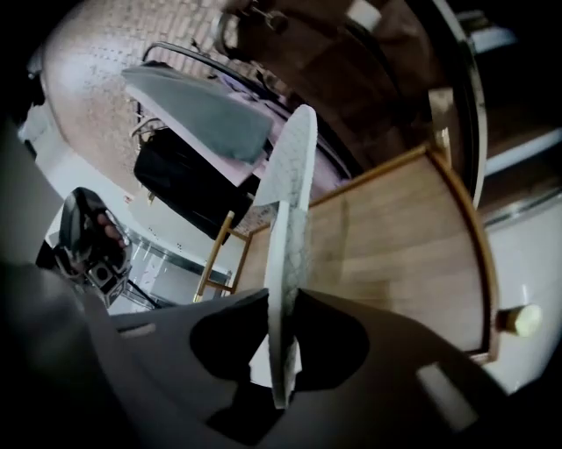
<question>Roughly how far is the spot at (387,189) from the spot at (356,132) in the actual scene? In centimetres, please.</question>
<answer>~14.4 cm</answer>
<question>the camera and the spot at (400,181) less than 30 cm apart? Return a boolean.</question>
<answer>true</answer>
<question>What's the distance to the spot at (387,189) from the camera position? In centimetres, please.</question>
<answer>~18.4 cm</answer>
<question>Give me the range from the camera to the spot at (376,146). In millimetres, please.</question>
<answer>~224 mm</answer>
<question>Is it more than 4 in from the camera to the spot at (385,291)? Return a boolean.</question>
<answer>true</answer>
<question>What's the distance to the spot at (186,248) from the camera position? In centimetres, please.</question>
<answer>~156.5 cm</answer>
